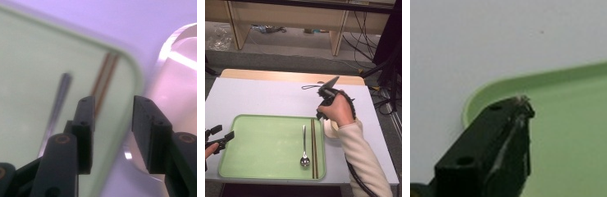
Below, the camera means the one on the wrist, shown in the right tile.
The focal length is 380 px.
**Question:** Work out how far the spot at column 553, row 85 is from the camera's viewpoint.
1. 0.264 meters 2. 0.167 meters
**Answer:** 1

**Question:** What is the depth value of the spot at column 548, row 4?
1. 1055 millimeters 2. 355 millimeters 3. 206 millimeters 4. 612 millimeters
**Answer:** 2

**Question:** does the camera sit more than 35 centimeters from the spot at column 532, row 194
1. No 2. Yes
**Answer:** 1

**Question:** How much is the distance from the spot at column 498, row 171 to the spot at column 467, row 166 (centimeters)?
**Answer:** 0.8 centimeters

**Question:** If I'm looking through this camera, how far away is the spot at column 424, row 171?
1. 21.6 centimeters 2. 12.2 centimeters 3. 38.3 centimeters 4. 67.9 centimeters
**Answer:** 1

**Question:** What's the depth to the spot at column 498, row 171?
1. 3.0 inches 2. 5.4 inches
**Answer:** 1

